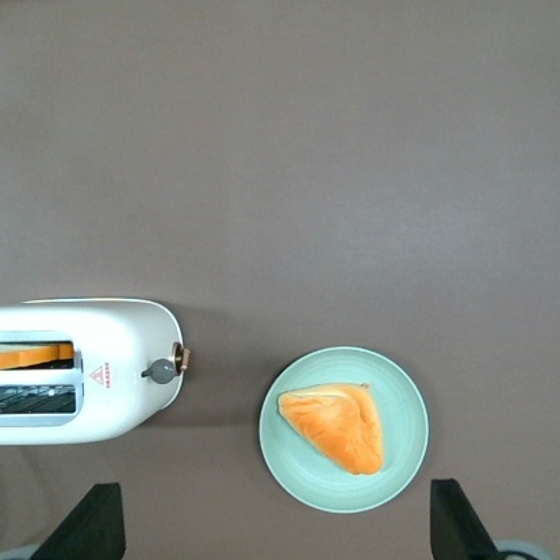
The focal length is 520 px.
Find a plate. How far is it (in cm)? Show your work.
Location: (402, 379)
Endpoints: (285, 489), (403, 370)
Span in the image = √((403 − 285)² + (489 − 370)²) = 168 px
True span ≈ 20.1 cm
Depth = focal length × true span / span in the image = 520 × 20.1 / 168 = 62.2 cm
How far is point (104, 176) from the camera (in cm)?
63.5
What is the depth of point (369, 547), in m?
0.643
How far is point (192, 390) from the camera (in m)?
0.641
